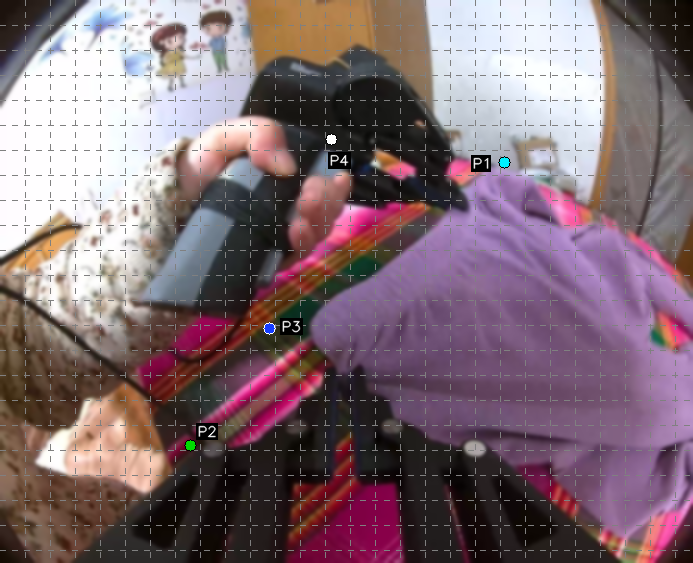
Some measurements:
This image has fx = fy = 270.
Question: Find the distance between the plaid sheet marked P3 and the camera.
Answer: approx. 20.5 cm

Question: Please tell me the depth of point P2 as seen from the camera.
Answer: approx. 13.7 cm

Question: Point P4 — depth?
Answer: approx. 12.6 cm

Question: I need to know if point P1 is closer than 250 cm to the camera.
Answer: yes

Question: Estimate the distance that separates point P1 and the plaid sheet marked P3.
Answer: approx. 147.0 cm

